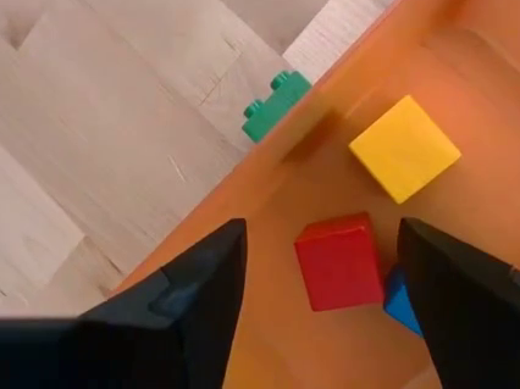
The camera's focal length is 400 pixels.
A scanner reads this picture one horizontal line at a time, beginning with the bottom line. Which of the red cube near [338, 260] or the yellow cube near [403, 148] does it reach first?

the red cube

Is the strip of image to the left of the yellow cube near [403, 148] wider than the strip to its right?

yes

